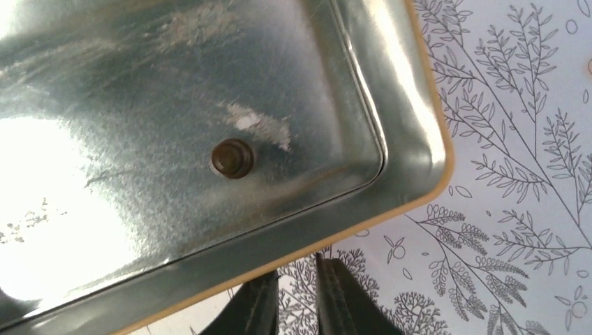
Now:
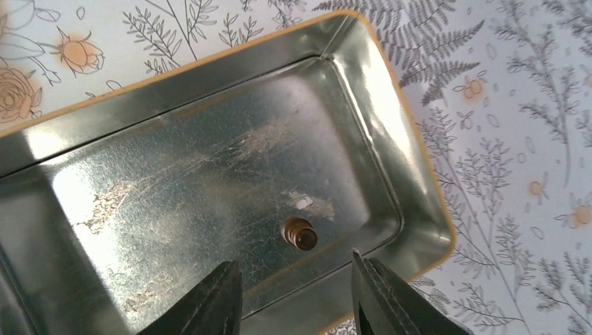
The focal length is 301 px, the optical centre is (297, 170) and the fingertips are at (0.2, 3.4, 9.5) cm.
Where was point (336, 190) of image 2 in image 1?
[296, 107]
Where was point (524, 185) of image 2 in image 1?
[580, 64]
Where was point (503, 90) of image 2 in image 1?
out of view
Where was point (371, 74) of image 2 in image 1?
out of view
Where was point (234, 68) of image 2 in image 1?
out of view
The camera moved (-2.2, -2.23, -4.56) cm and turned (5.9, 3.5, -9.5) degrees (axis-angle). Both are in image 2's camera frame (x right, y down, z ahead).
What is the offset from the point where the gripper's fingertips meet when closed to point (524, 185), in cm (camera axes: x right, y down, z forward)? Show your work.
Match in image 1: (580, 64)
Lens distortion: small
With the camera's turn undone = (580, 64) rotated by (-5.9, -3.5, 9.5) degrees = (552, 145)
Parallax in y = 145 - 185 = -40 px
Pixels from centre = 145 - 170 = -25 px
Depth = (focal length * move down - pixels from centre * move ahead) / parallax = (301 * (-2.23) - (-25) * (-4.56)) / (-40) = (-671.23 - 114) / (-40) = -785.23 / (-40) = 19.6 cm
Right of the camera: about 15.0 cm
Down from the camera: about 1.0 cm
From the fingertips = (right, down, depth) - fingertips = (15.0, 1.0, 19.6) - (0.2, 3.4, 9.5) = (14.8, -2.4, 10.1) cm
Is that point where the fingertips would close? no
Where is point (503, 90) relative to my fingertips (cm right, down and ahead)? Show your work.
Match in image 1: out of view, so can't triangulate
Depth by eye: about 19.3 cm
Right of the camera: about 13.4 cm
Down from the camera: about -5.2 cm
From the fingertips = (right, down, depth) - fingertips = (13.4, -5.2, 19.3) - (0.2, 3.4, 9.5) = (13.2, -8.6, 9.8) cm
Is that point where the fingertips would close? no
